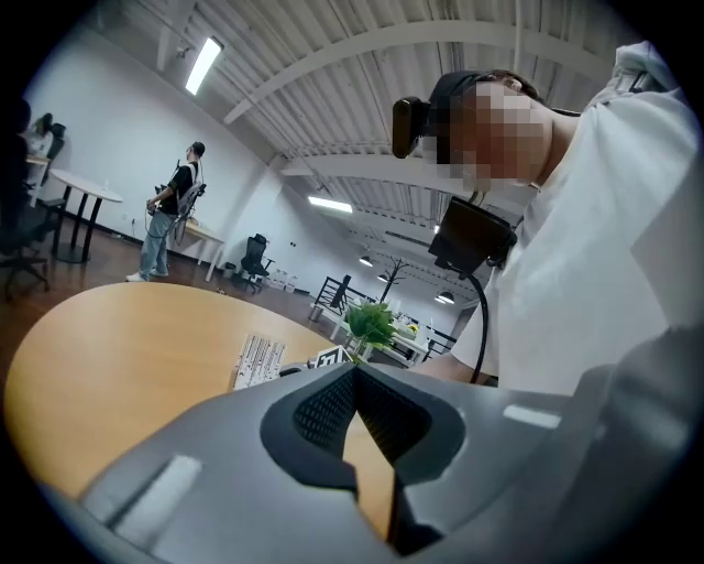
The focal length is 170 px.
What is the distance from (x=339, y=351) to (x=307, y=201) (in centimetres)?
503.8

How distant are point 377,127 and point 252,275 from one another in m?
3.532

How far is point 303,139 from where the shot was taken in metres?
2.446

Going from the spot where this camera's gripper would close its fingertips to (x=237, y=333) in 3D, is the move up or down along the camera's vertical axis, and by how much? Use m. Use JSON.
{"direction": "down", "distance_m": 0.131}

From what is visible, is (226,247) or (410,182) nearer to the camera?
(410,182)

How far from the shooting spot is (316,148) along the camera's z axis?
8.490 ft

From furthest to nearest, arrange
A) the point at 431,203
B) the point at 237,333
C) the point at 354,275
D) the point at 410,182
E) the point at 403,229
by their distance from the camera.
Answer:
1. the point at 354,275
2. the point at 403,229
3. the point at 431,203
4. the point at 410,182
5. the point at 237,333

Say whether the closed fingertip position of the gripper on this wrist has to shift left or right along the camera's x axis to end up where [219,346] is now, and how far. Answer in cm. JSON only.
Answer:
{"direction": "left", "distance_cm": 39.2}

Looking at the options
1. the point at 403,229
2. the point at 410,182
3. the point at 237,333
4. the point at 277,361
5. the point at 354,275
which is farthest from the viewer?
the point at 354,275

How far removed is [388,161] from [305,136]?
1.634 metres

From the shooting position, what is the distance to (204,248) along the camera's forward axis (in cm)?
268.1

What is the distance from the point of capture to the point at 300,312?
3.704 m

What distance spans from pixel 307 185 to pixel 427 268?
13.477 feet

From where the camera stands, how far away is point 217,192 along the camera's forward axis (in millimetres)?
2506

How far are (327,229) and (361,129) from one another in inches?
147.16

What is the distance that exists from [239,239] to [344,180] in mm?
2654

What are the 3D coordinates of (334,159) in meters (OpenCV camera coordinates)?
(-0.355, -2.160, 2.557)

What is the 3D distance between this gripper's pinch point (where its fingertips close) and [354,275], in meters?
5.073

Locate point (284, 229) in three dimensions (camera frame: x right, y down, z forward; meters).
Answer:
(-1.958, -1.406, 4.290)

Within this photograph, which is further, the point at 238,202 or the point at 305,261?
the point at 305,261

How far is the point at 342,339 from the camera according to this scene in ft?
10.644

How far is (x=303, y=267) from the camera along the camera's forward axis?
17.424ft

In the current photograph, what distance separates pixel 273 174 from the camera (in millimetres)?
3192

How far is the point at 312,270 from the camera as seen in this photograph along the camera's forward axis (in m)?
5.523

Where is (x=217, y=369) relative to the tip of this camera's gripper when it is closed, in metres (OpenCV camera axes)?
(-0.337, 0.161, 0.190)

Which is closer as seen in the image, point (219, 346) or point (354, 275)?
point (219, 346)

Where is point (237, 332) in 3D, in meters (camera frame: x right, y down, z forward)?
(-0.413, 0.183, 0.496)
